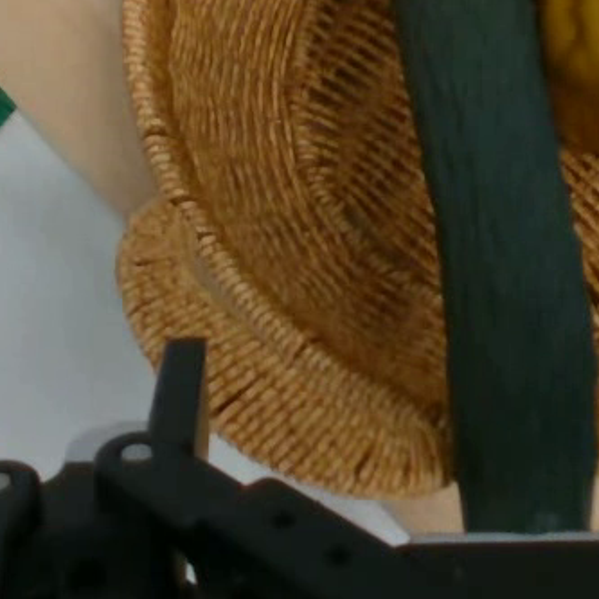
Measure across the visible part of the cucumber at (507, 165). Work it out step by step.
True size: about 3.3 cm
Endpoints: (425, 177), (557, 158)
Size in pixels = sqrt((557 - 425)^2 + (177 - 158)^2) = 133 px
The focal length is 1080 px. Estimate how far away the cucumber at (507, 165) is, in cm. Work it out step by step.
Distance from the camera = focal length * true size / size in pixels = 1080 * 3.3 / 133 = 26.8 cm
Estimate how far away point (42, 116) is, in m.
0.393
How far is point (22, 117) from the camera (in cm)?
41.0
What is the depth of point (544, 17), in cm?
29.7
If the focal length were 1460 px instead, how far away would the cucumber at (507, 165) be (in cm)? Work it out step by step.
Distance from the camera = focal length * true size / size in pixels = 1460 * 3.3 / 133 = 36.2 cm
